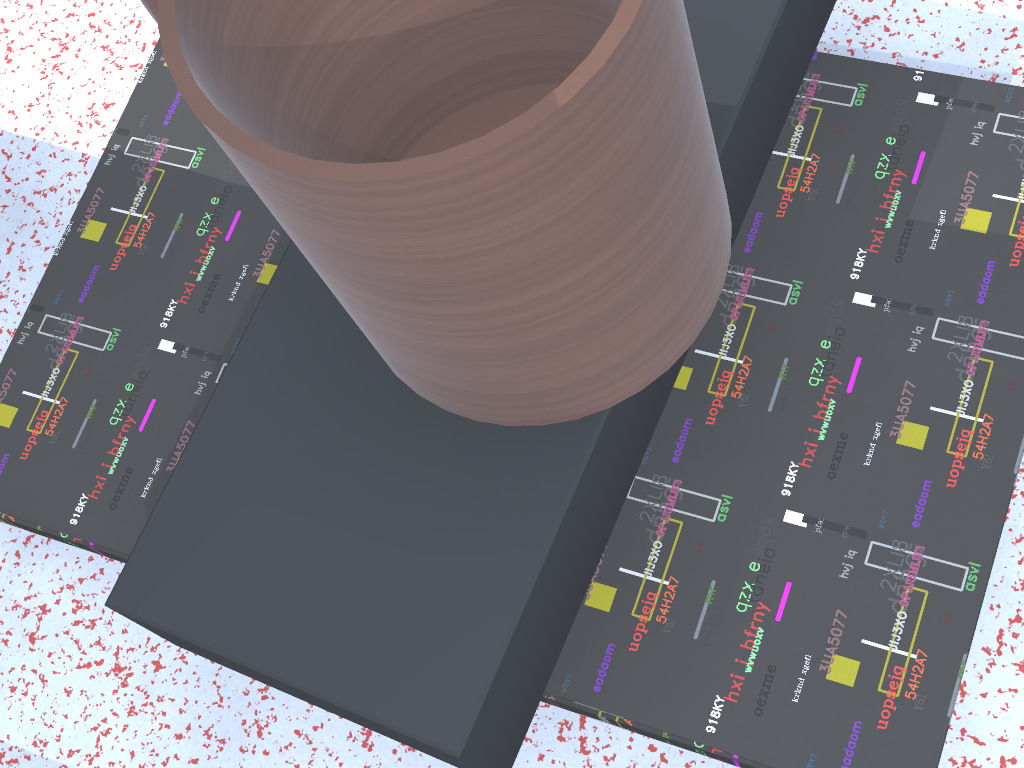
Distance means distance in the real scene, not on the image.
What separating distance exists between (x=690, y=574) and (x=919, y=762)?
0.199 feet

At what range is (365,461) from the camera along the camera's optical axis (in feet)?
1.084

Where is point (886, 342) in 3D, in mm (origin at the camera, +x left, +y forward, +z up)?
(-83, 354, 9)

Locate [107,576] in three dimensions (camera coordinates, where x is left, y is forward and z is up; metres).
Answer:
(0.098, 0.387, -0.047)

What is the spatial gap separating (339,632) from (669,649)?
72mm

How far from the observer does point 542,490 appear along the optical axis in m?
0.319

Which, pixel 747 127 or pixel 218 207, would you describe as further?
pixel 218 207

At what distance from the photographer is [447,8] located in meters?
0.323

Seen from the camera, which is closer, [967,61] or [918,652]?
[918,652]

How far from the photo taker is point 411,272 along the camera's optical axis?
0.861 ft

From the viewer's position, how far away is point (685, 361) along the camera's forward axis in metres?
0.363

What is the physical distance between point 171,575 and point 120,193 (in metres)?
0.130

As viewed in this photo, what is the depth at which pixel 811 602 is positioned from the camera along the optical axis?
336 mm

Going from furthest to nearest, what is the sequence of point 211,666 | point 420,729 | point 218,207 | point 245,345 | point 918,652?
1. point 218,207
2. point 211,666
3. point 245,345
4. point 918,652
5. point 420,729

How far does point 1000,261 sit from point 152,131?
0.220m

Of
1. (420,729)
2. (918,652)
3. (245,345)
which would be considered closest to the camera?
(420,729)

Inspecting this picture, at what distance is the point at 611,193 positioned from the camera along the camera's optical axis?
0.849 ft

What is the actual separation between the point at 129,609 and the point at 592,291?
123 mm

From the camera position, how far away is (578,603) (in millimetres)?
344

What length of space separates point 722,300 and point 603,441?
6.0 cm

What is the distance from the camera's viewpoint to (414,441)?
0.329 m

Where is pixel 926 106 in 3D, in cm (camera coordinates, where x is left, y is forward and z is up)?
(-9.7, 37.4, 6.5)
